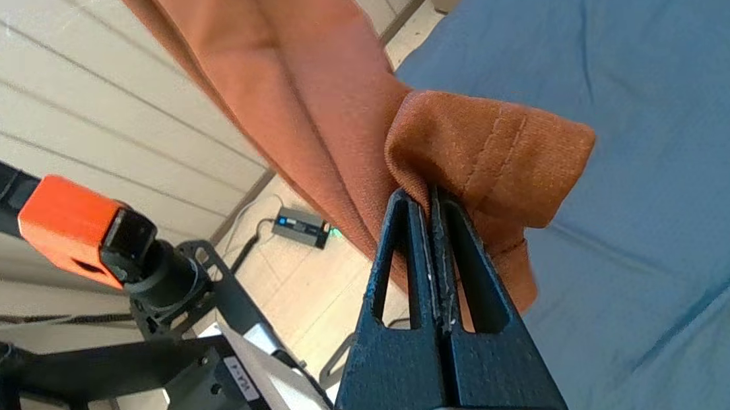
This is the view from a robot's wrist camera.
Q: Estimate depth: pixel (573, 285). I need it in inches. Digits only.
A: 19.5
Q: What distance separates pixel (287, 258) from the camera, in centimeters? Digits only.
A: 162.2
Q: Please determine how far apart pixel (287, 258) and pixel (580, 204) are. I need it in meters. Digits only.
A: 1.264
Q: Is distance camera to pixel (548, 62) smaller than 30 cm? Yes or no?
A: No.
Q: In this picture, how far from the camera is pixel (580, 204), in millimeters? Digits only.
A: 504
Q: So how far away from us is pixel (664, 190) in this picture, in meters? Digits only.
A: 0.457
